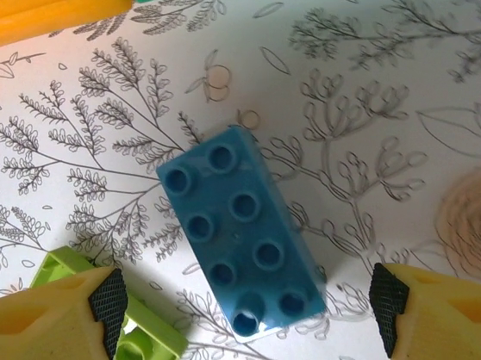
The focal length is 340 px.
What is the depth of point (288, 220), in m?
0.11
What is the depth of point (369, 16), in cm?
11.4
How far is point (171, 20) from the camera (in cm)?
12.9
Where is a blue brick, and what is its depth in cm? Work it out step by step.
Pixel: (241, 232)
Edge pixels: (198, 146), (288, 326)
Size in the image = sqrt((288 - 198)^2 + (326 - 146)^2) = 201 px
True size ≈ 6.2 cm
Distance from the camera = focal length * true size / size in the image = 340 * 6.2 / 201 = 10.5 cm
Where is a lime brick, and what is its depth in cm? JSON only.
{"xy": [142, 329], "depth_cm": 12.3}
